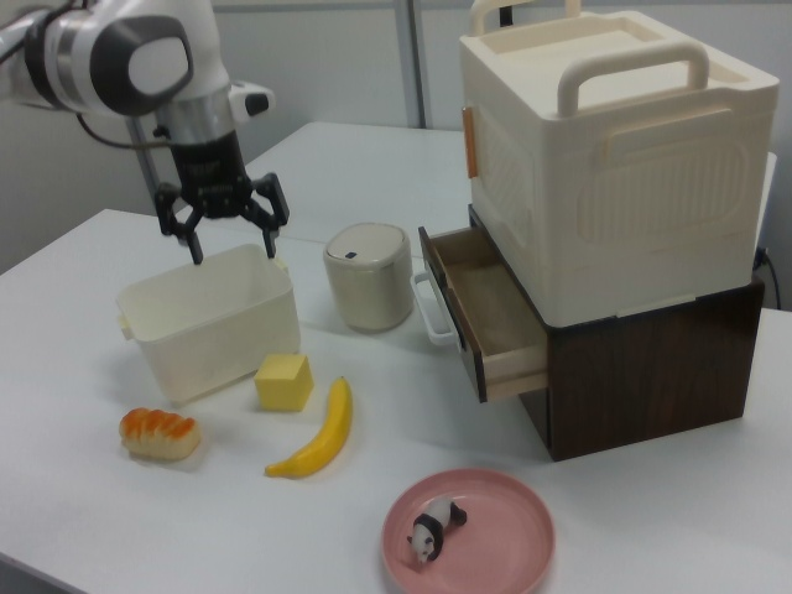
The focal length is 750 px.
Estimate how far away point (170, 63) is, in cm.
71.3
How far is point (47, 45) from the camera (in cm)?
69.4
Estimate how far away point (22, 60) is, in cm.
71.2
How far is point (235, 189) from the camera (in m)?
0.869
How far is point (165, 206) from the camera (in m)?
0.880
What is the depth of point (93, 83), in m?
0.677
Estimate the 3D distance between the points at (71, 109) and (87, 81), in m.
0.072
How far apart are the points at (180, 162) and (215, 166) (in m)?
0.041
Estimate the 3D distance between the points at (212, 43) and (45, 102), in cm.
17.4
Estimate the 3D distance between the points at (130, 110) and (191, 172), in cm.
13.1
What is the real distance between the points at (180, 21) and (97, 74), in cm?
10.7
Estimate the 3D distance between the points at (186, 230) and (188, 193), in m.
0.050
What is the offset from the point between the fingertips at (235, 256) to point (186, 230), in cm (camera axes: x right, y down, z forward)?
-5.2, -2.9, -3.5
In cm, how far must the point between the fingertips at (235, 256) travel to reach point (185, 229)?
7.1
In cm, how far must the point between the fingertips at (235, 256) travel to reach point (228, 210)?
7.1
